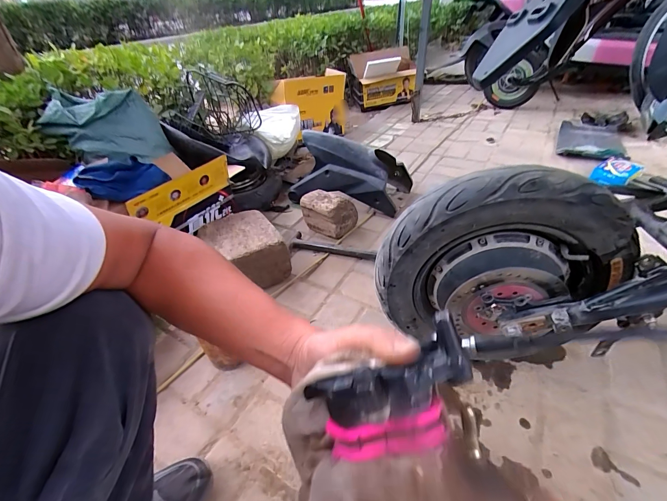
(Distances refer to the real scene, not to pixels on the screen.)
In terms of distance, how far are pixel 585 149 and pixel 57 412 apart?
180.3cm

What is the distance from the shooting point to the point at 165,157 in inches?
40.15

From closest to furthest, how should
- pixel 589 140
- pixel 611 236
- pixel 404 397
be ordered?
pixel 404 397
pixel 611 236
pixel 589 140

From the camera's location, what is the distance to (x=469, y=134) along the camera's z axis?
1.628 m

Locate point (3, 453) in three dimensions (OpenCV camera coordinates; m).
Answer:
(-0.244, 0.150, 0.235)

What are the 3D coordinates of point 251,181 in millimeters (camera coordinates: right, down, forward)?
(-318, -270, 1242)

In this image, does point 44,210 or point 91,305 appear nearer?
point 44,210

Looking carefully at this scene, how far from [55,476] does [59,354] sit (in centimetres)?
9.2

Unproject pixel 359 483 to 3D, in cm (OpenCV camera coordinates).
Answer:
(1.6, 14.5, 19.8)

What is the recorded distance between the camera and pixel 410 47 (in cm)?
230.6

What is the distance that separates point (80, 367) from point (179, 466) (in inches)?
15.03

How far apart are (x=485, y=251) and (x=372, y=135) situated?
1.371 m

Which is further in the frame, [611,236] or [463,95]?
[463,95]

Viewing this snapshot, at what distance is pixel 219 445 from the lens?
588mm

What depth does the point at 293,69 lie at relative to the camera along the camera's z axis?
7.222ft

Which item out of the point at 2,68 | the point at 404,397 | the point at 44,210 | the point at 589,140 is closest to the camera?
the point at 404,397

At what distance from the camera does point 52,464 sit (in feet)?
0.805

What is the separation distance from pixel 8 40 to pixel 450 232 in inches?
58.86

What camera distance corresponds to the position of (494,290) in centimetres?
47.7

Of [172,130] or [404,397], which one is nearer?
[404,397]

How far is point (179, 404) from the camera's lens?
654 millimetres

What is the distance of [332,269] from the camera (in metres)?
0.942

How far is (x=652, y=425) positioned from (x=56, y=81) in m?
1.747
